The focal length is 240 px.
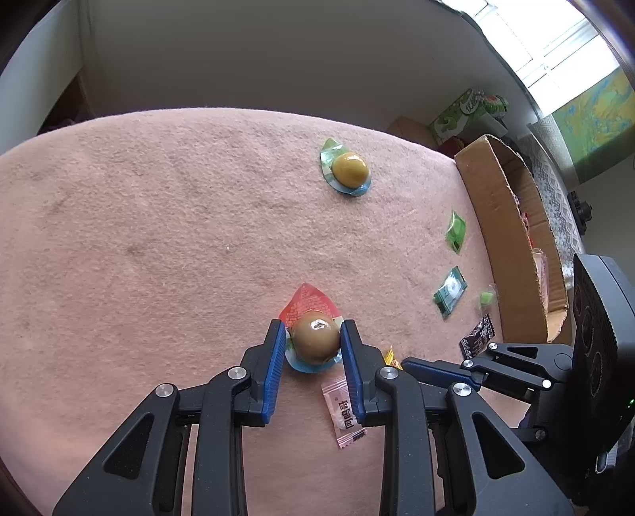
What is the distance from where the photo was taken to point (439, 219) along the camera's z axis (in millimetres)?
216

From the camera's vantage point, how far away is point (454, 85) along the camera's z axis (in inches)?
21.19

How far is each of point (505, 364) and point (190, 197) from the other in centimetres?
24.0

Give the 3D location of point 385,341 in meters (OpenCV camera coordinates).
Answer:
(0.051, 0.054, 0.160)

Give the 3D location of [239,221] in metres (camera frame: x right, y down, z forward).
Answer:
(-0.045, -0.026, 0.144)

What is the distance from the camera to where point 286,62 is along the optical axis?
1.513ft

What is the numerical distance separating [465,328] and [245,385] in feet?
0.681

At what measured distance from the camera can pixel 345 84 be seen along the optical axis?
0.563 meters

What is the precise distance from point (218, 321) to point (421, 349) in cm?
14.9

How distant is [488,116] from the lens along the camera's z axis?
1.744 feet

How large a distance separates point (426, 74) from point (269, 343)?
818 millimetres

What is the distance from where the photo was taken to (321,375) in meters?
0.138

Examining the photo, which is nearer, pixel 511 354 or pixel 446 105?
pixel 511 354

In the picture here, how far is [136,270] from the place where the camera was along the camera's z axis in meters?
0.114

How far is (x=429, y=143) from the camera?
0.720 meters

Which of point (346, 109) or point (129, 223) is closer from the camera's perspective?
point (129, 223)

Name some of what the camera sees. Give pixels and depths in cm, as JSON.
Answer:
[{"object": "cardboard box", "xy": [499, 222], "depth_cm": 21.6}, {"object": "brown egg pack", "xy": [315, 338], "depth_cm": 11.6}]

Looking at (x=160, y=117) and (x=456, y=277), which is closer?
(x=160, y=117)
